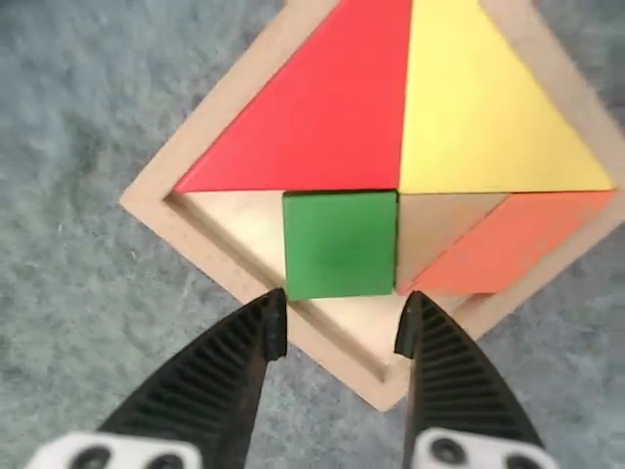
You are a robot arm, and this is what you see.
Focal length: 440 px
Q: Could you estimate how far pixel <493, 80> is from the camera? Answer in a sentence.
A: Pixel <493, 80> sits about 12.7 centimeters away.
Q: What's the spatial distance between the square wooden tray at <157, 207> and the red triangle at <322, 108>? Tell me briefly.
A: roughly 5.9 centimeters
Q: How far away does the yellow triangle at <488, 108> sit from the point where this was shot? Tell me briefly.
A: Close to 12.9 centimeters.
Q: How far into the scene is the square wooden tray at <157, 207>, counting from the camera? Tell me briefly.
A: 13.6 centimeters.
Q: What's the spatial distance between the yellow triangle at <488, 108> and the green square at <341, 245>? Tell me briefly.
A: Somewhere around 6.0 centimeters.
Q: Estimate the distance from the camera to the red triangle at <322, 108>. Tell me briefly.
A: 12.7 centimeters from the camera.
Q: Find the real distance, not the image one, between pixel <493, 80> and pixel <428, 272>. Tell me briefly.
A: 6.2 centimeters or so.
